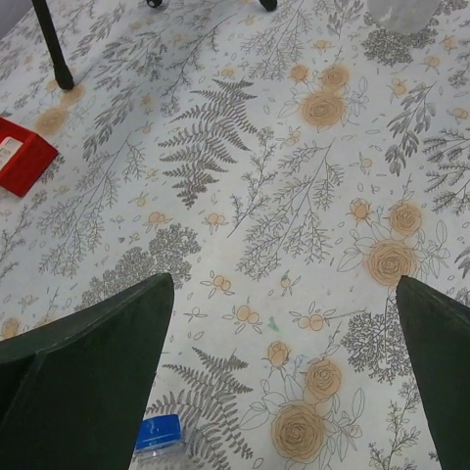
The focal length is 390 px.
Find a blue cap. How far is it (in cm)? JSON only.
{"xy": [161, 430], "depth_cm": 25.2}
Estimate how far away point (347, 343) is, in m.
0.294
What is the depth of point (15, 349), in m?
0.078
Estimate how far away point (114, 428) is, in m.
0.102
